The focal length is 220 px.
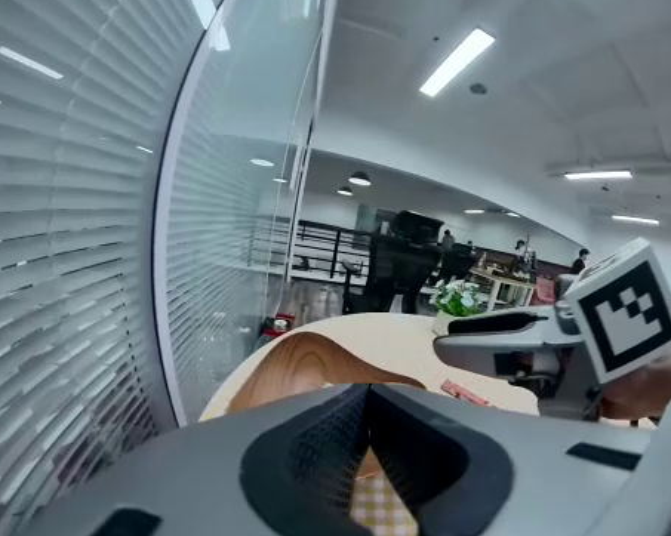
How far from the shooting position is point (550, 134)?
2513mm

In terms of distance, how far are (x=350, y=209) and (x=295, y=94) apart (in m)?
3.495

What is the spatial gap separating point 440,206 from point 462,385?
478.7cm

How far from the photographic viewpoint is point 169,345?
0.361 meters

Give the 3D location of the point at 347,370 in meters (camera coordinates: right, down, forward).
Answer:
(0.017, 0.170, 0.348)

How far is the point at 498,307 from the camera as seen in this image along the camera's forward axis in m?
3.682

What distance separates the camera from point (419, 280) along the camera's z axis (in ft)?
4.587

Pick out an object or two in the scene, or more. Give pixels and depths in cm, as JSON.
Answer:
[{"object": "bar", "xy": [465, 390], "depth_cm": 35.8}]

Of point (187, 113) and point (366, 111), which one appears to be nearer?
point (187, 113)

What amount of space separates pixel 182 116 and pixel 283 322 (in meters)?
0.932

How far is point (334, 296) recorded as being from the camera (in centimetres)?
296.8

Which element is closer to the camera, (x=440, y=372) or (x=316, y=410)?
(x=316, y=410)

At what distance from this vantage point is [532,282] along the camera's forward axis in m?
2.741

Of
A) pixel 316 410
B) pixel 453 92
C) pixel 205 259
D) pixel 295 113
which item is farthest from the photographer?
pixel 453 92

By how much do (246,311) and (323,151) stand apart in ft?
9.523

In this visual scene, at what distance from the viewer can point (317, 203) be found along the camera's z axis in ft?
14.795

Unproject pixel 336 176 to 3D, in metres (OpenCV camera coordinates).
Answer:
(0.004, -1.852, 4.395)

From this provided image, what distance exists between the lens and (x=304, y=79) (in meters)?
1.202
